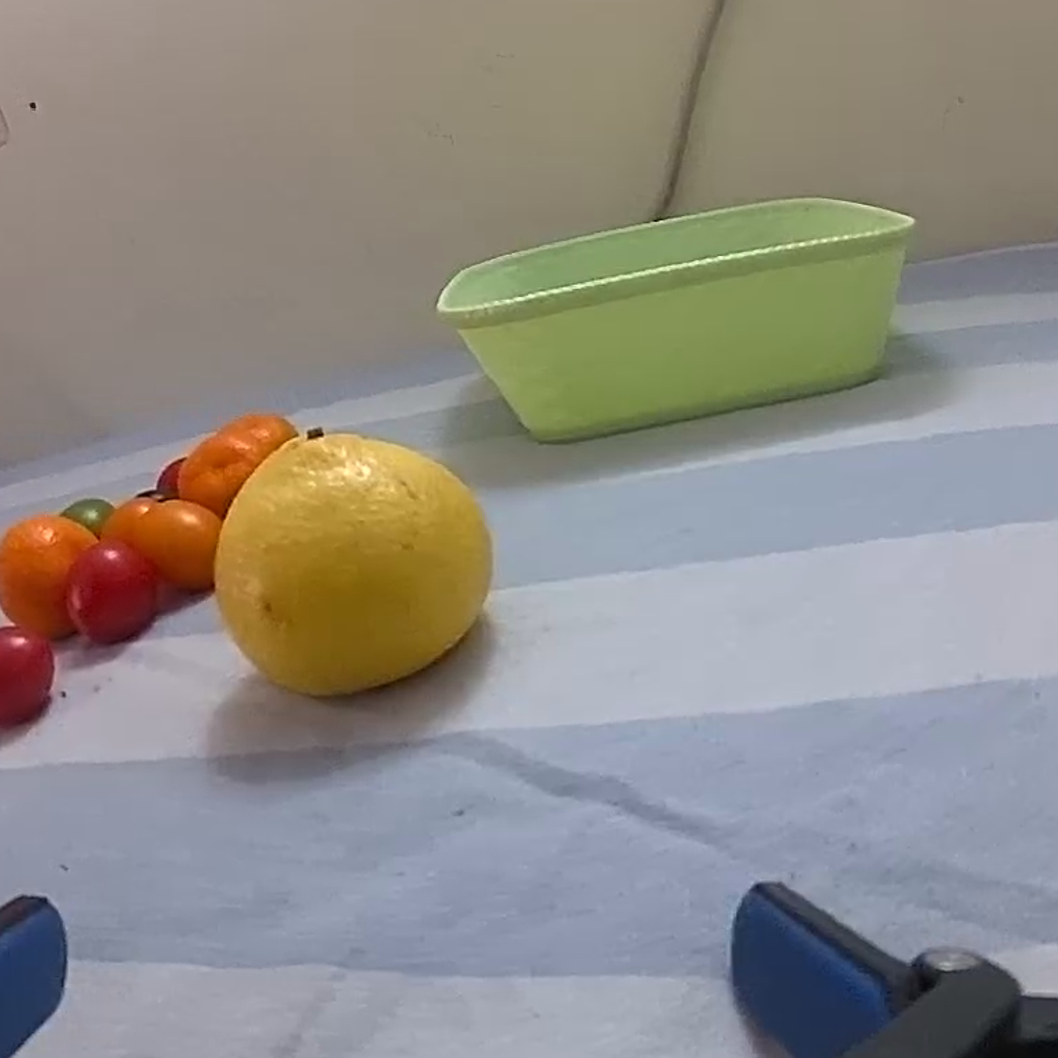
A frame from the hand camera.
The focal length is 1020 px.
Hit the yellow lemon sideways toward the nearest side edge of the frame. Which way is that, left or right? -> Left.
Which side of the photo is the yellow lemon on, right or left? -> Left.
